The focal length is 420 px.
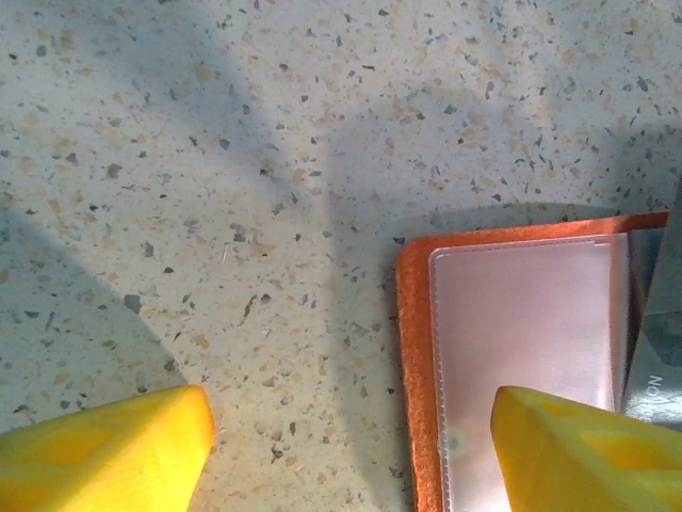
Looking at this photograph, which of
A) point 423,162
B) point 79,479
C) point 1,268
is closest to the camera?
point 79,479

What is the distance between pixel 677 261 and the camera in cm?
10.8

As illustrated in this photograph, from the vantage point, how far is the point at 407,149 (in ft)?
0.349

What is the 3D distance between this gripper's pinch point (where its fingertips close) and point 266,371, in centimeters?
2.0

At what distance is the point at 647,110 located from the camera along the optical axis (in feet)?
0.415

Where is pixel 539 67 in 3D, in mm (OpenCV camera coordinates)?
(57, -53, 117)

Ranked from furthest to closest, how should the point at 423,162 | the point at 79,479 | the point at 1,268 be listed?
the point at 423,162 → the point at 1,268 → the point at 79,479

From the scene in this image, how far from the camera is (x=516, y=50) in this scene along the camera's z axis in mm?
115

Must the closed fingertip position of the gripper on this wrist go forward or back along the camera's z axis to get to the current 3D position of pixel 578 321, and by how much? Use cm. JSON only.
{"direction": "forward", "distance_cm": 2.3}

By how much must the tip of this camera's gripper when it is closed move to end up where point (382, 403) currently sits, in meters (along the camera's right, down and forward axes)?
(0.009, 0.003, 0.011)

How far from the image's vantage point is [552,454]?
6.8cm

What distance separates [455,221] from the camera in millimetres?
110

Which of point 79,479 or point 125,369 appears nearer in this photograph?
point 79,479

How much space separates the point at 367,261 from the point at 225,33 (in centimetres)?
6.3

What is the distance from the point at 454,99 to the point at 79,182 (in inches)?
3.63

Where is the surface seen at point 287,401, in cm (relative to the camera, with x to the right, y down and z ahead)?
(-1.3, 3.5, 9.8)

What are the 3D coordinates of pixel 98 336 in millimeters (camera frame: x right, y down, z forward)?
(-52, 17, 88)

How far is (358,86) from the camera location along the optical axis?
10.3 cm

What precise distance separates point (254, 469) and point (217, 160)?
0.072 meters

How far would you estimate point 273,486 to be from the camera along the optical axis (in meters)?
0.097

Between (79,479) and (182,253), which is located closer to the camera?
(79,479)

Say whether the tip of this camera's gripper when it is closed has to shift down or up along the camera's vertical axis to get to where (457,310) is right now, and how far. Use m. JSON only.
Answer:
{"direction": "up", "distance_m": 0.020}

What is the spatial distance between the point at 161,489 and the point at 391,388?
0.055m

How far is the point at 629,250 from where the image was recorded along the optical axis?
0.386ft

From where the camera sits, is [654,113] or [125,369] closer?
[125,369]

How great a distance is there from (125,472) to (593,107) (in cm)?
14.4

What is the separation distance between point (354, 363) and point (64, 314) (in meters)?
0.065
